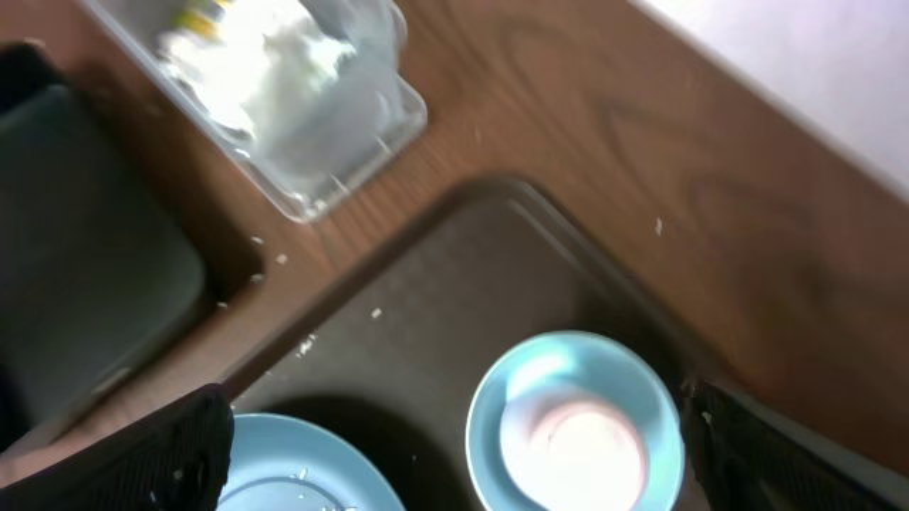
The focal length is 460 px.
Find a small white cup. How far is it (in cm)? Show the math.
Position in the image: (573, 444)
Endpoints: (502, 447), (644, 447)
Apparent span = 644 - 502 = 142 px
Real span ≈ 7.2 cm
Depth = focal length × real span / apparent span = 460 × 7.2 / 142 = 23.3 cm
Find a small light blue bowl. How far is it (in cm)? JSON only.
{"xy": [578, 359], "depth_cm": 27.2}
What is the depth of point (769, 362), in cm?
31.3
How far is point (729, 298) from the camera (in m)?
0.326
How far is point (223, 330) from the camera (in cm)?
32.5
